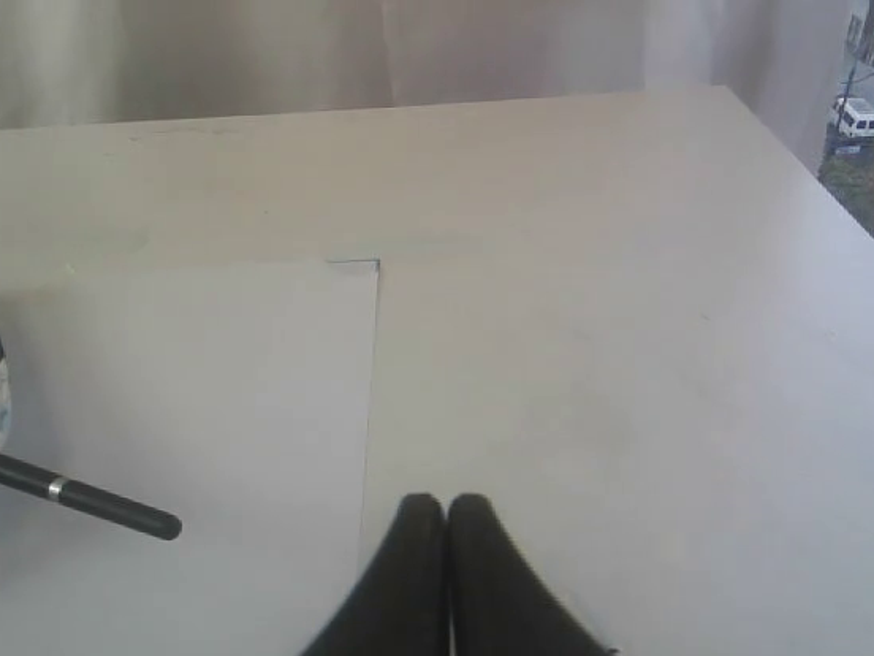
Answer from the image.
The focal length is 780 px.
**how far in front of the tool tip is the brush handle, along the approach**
About 0.156 metres

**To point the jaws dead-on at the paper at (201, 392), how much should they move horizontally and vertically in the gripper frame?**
Left by 0.115 metres, down by 0.086 metres

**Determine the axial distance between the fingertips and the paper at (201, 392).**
About 0.264 metres

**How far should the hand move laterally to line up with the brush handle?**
Left by 0.153 metres

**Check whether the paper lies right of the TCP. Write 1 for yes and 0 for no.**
0

